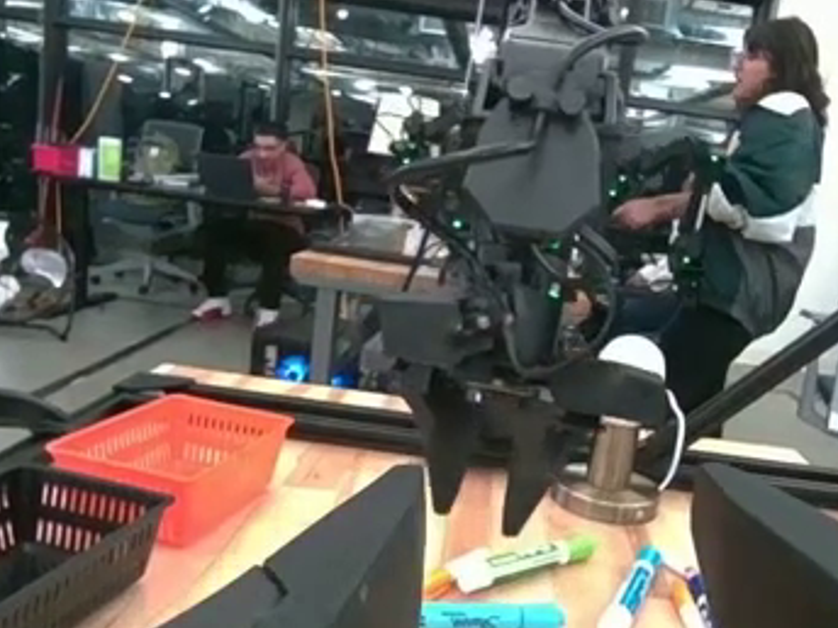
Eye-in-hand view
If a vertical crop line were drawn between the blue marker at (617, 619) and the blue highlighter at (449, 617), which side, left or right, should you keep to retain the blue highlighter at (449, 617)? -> Left.
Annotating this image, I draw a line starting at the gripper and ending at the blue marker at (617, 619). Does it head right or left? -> Right.
